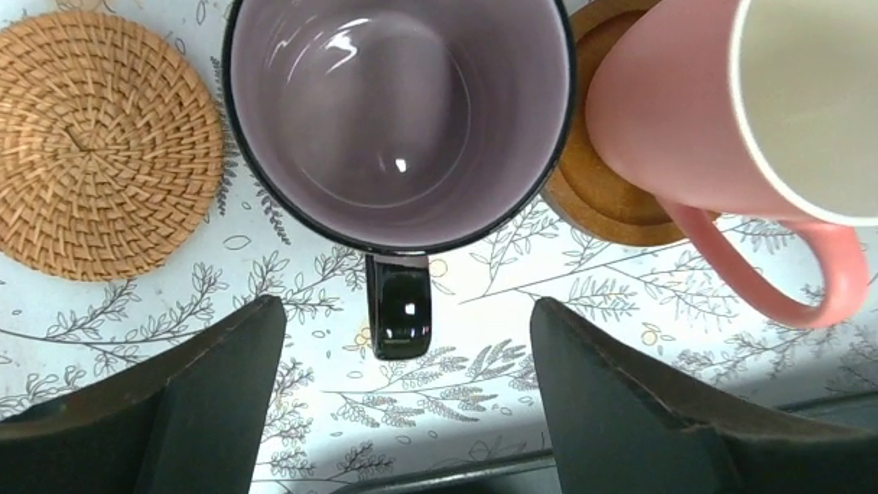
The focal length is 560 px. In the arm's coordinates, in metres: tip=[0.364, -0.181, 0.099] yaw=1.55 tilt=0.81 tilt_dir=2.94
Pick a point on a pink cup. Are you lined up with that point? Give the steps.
Pink cup: at (731, 103)
Where the gripper would land if lowered vertically: (404, 306)
Error right in the image ≈ 0.075 m
Error up in the image ≈ 0.053 m
Image right, in the arm's axes = (cos(yaw), sin(yaw)) = (cos(1.55), sin(1.55)) = (0.021, 1.000)
Image up, in the arm's axes = (-sin(yaw), cos(yaw)) = (-1.000, 0.021)
Move = error right × image right + error up × image up = 0.075 × (0.021, 1.000) + 0.053 × (-1.000, 0.021) = (-0.051, 0.076) m
New position = tip + move = (0.364, -0.181) + (-0.051, 0.076) = (0.313, -0.105) m
Distance to move = √((-0.051)² + 0.076²) = 0.092 m
Lined up (within 0.02 m)? 0.092 ≥ 0.02, so no
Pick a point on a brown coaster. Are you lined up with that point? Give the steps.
Brown coaster: at (584, 192)
Where the gripper would land if lowered vertically: (404, 306)
Error right in the image ≈ 0.089 m
Error up in the image ≈ 0.031 m
Image right, in the arm's axes = (cos(yaw), sin(yaw)) = (cos(1.55), sin(1.55)) = (0.021, 1.000)
Image up, in the arm's axes = (-sin(yaw), cos(yaw)) = (-1.000, 0.021)
Move = error right × image right + error up × image up = 0.089 × (0.021, 1.000) + 0.031 × (-1.000, 0.021) = (-0.029, 0.090) m
New position = tip + move = (0.364, -0.181) + (-0.029, 0.090) = (0.335, -0.091) m
Distance to move = √((-0.029)² + 0.090²) = 0.095 m
Lined up (within 0.02 m)? 0.095 ≥ 0.02, so no
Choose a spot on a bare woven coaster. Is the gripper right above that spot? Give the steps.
Bare woven coaster: at (90, 136)
Where the gripper would land if lowered vertically: (404, 306)
Error right in the image ≈ -0.104 m
Error up in the image ≈ 0.051 m
Image right, in the arm's axes = (cos(yaw), sin(yaw)) = (cos(1.55), sin(1.55)) = (0.021, 1.000)
Image up, in the arm's axes = (-sin(yaw), cos(yaw)) = (-1.000, 0.021)
Move = error right × image right + error up × image up = -0.104 × (0.021, 1.000) + 0.051 × (-1.000, 0.021) = (-0.053, -0.103) m
New position = tip + move = (0.364, -0.181) + (-0.053, -0.103) = (0.311, -0.284) m
Distance to move = √((-0.053)² + (-0.103)²) = 0.116 m
Lined up (within 0.02 m)? 0.116 ≥ 0.02, so no
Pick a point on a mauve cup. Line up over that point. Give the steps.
Mauve cup: at (397, 45)
Where the gripper would land if lowered vertically: (404, 306)
Error right in the image ≈ 0.009 m
Error up in the image ≈ 0.087 m
Image right, in the arm's axes = (cos(yaw), sin(yaw)) = (cos(1.55), sin(1.55)) = (0.021, 1.000)
Image up, in the arm's axes = (-sin(yaw), cos(yaw)) = (-1.000, 0.021)
Move = error right × image right + error up × image up = 0.009 × (0.021, 1.000) + 0.087 × (-1.000, 0.021) = (-0.087, 0.011) m
New position = tip + move = (0.364, -0.181) + (-0.087, 0.011) = (0.277, -0.170) m
Distance to move = √((-0.087)² + 0.011²) = 0.088 m
Lined up before moving (within 0.02 m)? 0.088 ≥ 0.02, so no
